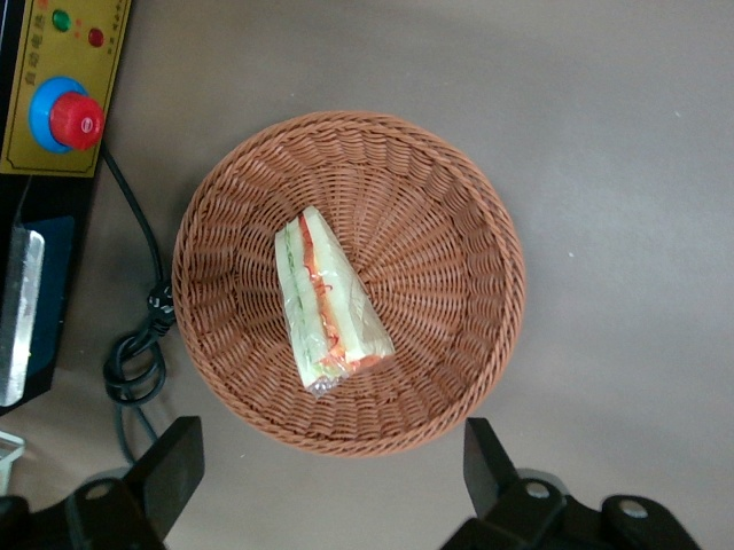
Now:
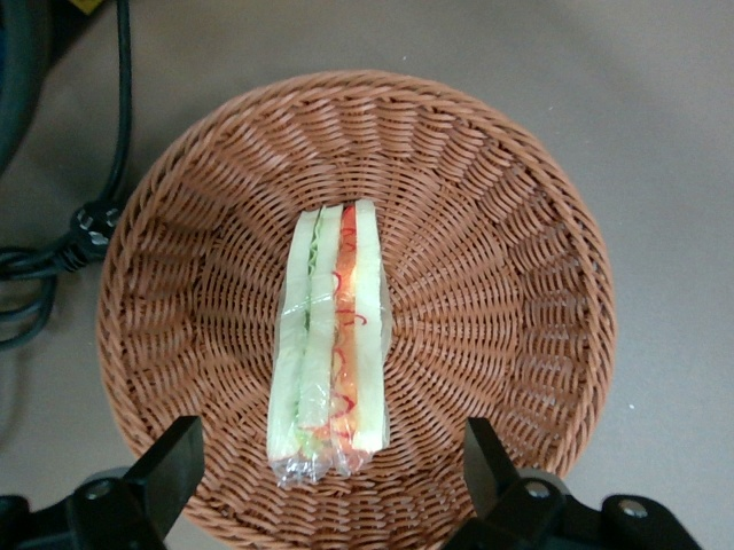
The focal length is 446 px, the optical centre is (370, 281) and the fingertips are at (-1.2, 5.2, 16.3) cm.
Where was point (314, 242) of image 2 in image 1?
[288, 250]
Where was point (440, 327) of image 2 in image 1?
[408, 280]
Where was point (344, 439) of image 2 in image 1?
[340, 359]
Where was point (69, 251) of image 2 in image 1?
[156, 324]
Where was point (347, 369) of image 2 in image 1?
[328, 320]
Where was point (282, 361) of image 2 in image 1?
[292, 331]
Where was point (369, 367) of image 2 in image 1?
[341, 314]
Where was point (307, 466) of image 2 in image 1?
[326, 383]
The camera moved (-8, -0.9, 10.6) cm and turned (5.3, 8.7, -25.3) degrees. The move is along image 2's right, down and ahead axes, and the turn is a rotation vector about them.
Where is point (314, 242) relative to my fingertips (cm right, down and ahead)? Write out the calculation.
Same point in image 1: (288, 250)
Lens distortion: small
Without the rotation = (288, 250) rotated by (-5.3, -8.7, 25.3) degrees = (231, 242)
Disparity in x = 231 - 314 = -83 px
Pixels from centre = 231 - 370 = -139 px
Depth = (focal length × move right - pixels from centre × move ahead) / disparity = (446 × (-8) - (-139) × 10.6) / (-83) = (-3568 - (-1473.4)) / (-83) = -2094.6 / (-83) = 25.2 cm
Right of the camera = (x - centre x) × depth / focal length = (314 - 370) × 25.2 / 446 = -3.2 cm
Down from the camera = (y - centre y) × depth / focal length = (242 - 281) × 25.2 / 446 = -2.2 cm
From the fingertips = (right, down, depth) - fingertips = (-3.2, -2.2, 25.2) - (-1.2, 5.2, 16.3) = (-2.0, -7.4, 8.9) cm
Between the fingers? no
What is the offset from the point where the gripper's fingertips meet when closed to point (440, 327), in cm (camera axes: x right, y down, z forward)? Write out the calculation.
Same point in image 1: (408, 280)
Lens distortion: small
Without the rotation = (408, 280) rotated by (-5.3, -8.7, 25.3) degrees = (330, 322)
Disparity in x = 330 - 440 = -110 px
Pixels from centre = 330 - 370 = -40 px
Depth = (focal length × move right - pixels from centre × move ahead) / disparity = (446 × (-8) - (-40) × 10.6) / (-110) = (-3568 - (-424)) / (-110) = -3144 / (-110) = 28.6 cm
Right of the camera = (x - centre x) × depth / focal length = (440 - 370) × 28.6 / 446 = 4.5 cm
Down from the camera = (y - centre y) × depth / focal length = (327 - 281) × 28.6 / 446 = 2.9 cm
From the fingertips = (right, down, depth) - fingertips = (4.5, 2.9, 28.6) - (-1.2, 5.2, 16.3) = (5.7, -2.3, 12.3) cm
Between the fingers? no
